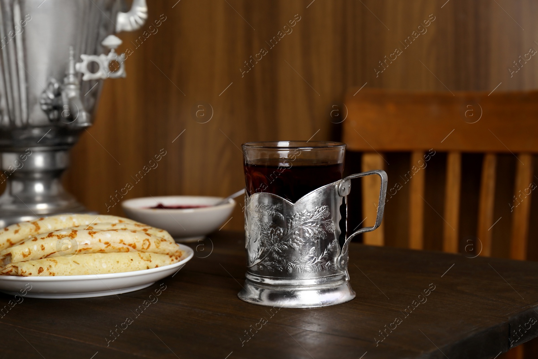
**Estimate the real-world distance between the dark tea near 289,178 and the rolled crepe near 129,227. A rough figure will do.**
6 in

**How far does the rolled crepe near 129,227 lie from the point of view of this shot? A rough figure will do.**
27 in

**i need the depth for the dark tea near 289,178
A rough figure will do.**
24 in

**Say which is more distant from the camera: the white bowl or the surface at 264,176.**
the white bowl

**depth of the glass of tea near 299,223
A rough figure will do.**
24 in

**From this vantage point, how far off is the surface at 314,203? A rough figure will do.**
24 in

**Could you check which is nearer to the camera, the surface at 71,180 or the surface at 190,239?**
the surface at 190,239

**Tell me how far it is between the white bowl near 181,217 and the glass of tea near 299,223. A rough figure will do.**
10 in

